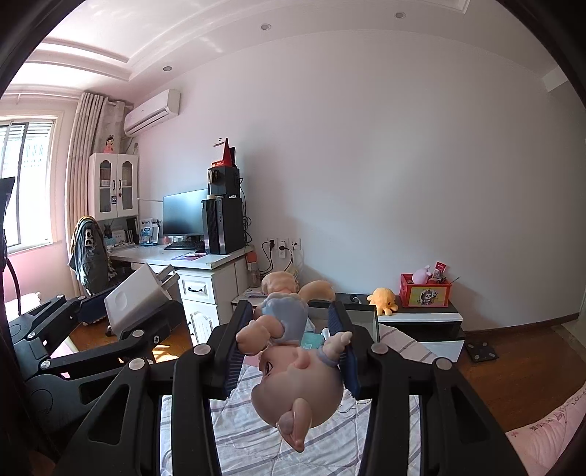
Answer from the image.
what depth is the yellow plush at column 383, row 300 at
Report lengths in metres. That's 1.227 metres.
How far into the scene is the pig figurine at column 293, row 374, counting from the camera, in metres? About 0.081 metres.
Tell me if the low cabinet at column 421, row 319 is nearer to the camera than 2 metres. yes
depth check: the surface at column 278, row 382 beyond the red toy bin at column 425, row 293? no
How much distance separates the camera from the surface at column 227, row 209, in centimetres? It's roughly 144.3 centimetres from the lens.
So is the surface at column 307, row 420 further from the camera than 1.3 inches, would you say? yes
